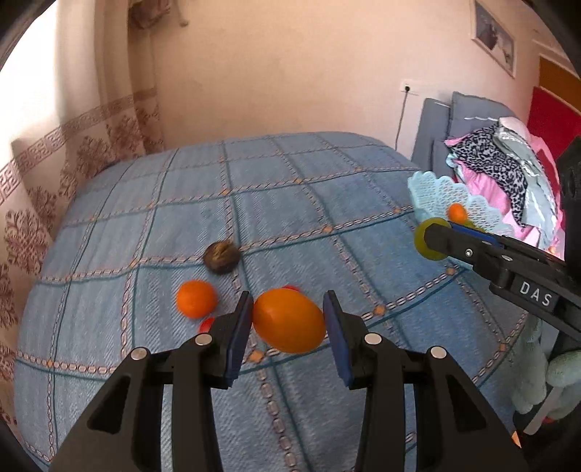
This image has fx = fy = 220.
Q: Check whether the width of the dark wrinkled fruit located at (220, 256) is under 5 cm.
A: Yes.
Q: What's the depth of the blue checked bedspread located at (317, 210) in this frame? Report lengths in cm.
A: 31.8 cm.
